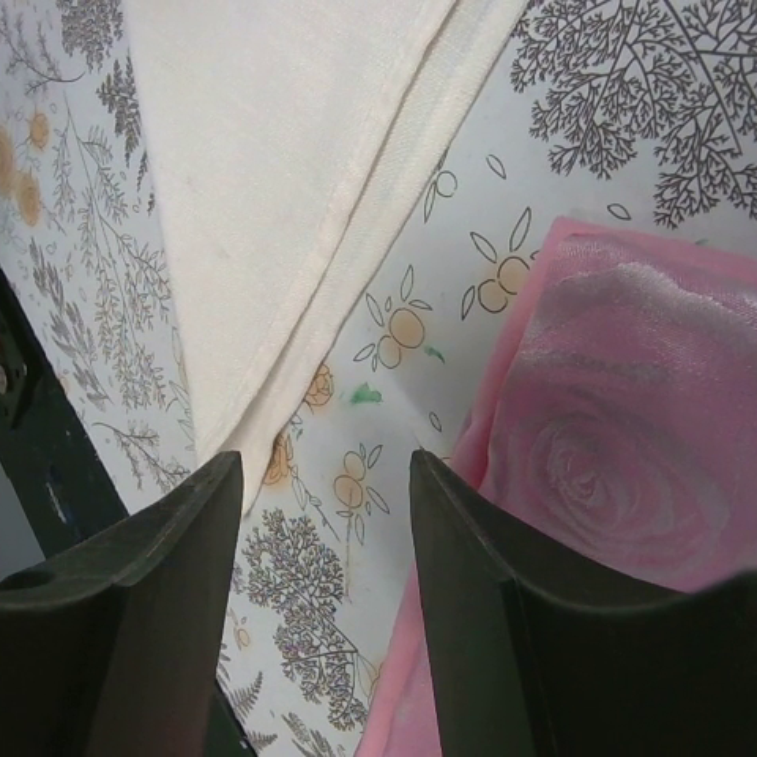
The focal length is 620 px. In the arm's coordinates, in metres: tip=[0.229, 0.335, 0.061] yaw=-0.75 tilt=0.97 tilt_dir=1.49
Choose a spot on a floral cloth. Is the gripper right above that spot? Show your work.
Floral cloth: at (671, 117)
Going straight down, the gripper lands at: (430, 431)
Gap right in the image ≈ 0.059 m
Gap up in the image ≈ 0.077 m
Image right, in the arm's axes = (cos(yaw), sin(yaw)) = (cos(-0.75), sin(-0.75)) = (0.732, -0.682)
Image up, in the arm's axes = (-sin(yaw), cos(yaw)) = (0.682, 0.732)
Move = gap right × image right + gap up × image up = 0.059 × (0.732, -0.682) + 0.077 × (0.682, 0.732) = (0.096, 0.016) m
Target = tip + move = (0.229, 0.335) + (0.096, 0.016) = (0.325, 0.351) m
Length of the move = √(0.096² + 0.016²) = 0.097 m
Lined up (within 0.02 m)? 0.097 ≥ 0.02, so no
